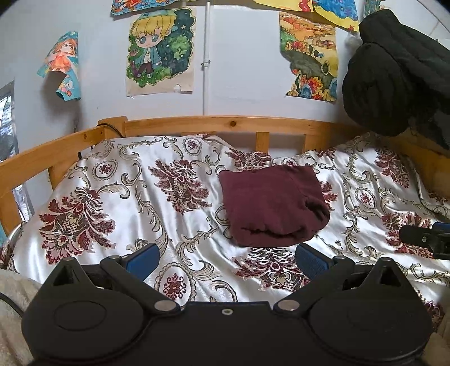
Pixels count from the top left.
The span of the folded maroon garment from edge to edge is 22.1 cm.
From the camera's viewpoint, the closer of the patterned bedspread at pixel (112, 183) and the folded maroon garment is the patterned bedspread.
The real-world distance between the folded maroon garment at pixel (274, 205) and the patterned bedspread is approximately 35.3 cm.
